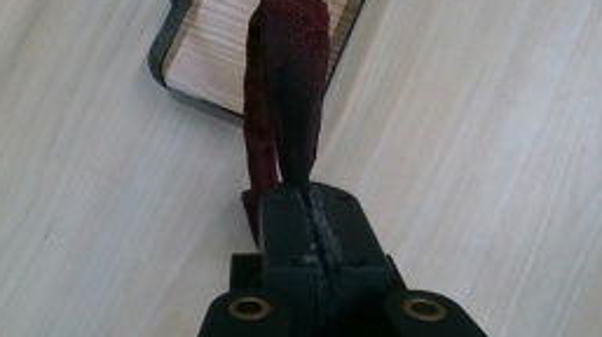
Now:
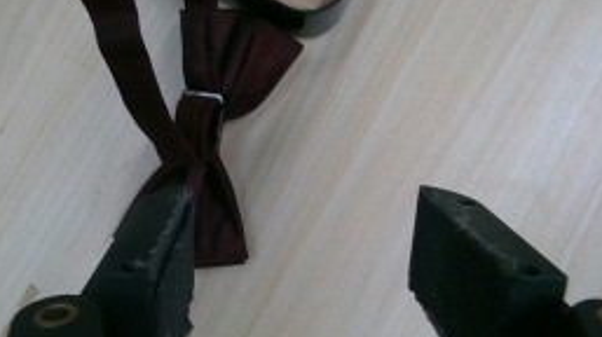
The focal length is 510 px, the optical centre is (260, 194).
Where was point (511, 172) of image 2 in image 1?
[463, 238]
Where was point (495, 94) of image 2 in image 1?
[444, 176]
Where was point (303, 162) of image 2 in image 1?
hidden
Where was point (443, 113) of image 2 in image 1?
[404, 195]
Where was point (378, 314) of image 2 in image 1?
out of view
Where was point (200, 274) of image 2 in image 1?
out of view
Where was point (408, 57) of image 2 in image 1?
[372, 151]
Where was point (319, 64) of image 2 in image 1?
hidden
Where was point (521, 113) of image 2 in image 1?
[466, 190]
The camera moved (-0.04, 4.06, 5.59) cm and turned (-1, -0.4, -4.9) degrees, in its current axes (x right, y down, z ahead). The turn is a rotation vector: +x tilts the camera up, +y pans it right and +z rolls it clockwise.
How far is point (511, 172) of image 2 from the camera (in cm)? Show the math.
Same point in image 1: (463, 238)
Lens distortion: small
Without the rotation = (463, 238) rotated by (1, 0.4, 4.9) degrees = (463, 247)
Disparity in y = 247 - 172 = 75 px
Pixels from centre = 247 - 194 = 53 px
Depth = (focal length * move down - pixels from centre * move ahead) / disparity = (510 * 4.06 - 53 * 5.59) / 75 = (2070.6 - 296.27) / 75 = 1774.33 / 75 = 23.7 cm
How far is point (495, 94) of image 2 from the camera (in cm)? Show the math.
Same point in image 1: (444, 176)
Lens distortion: small
Without the rotation = (444, 176) rotated by (1, 0.4, 4.9) degrees = (449, 183)
Disparity in y = 183 - 94 = 89 px
Pixels from centre = 183 - 194 = -11 px
Depth = (focal length * move down - pixels from centre * move ahead) / disparity = (510 * 4.06 - (-11) * 5.59) / 89 = (2070.6 - (-61.49)) / 89 = 2132.09 / 89 = 24.0 cm
